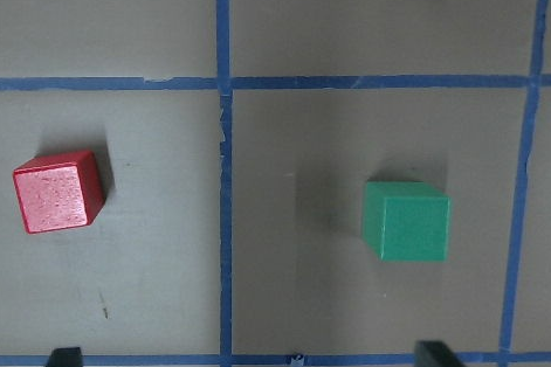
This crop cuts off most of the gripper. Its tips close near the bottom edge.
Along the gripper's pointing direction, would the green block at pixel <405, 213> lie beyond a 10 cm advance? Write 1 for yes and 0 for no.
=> 1
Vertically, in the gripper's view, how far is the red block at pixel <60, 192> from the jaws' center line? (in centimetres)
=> Shift 1.0 cm up to line up.
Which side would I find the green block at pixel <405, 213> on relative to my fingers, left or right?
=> From what I can see, right.
